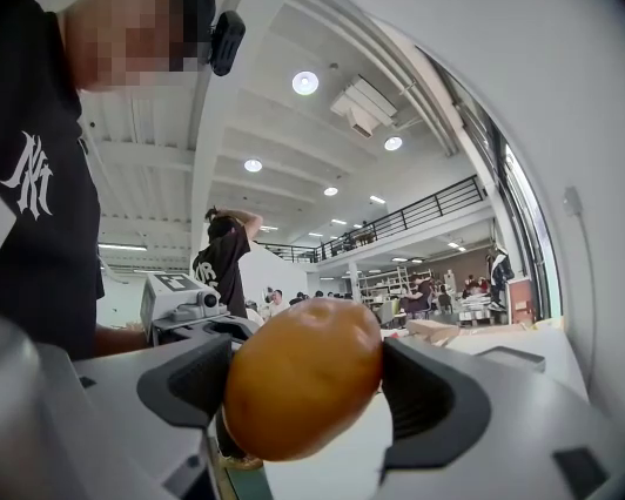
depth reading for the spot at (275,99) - 3.35 m.
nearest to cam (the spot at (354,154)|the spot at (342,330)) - The spot at (342,330).
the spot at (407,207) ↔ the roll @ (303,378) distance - 6.37 m.
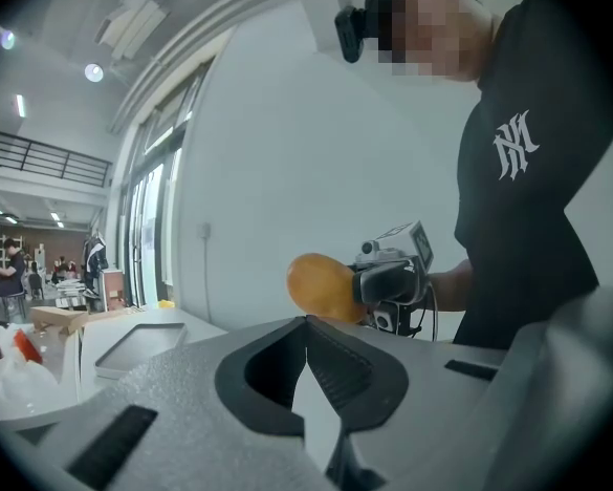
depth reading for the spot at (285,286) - 0.67 m.
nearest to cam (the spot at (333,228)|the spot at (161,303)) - The spot at (333,228).
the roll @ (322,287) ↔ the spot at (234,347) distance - 0.08 m.
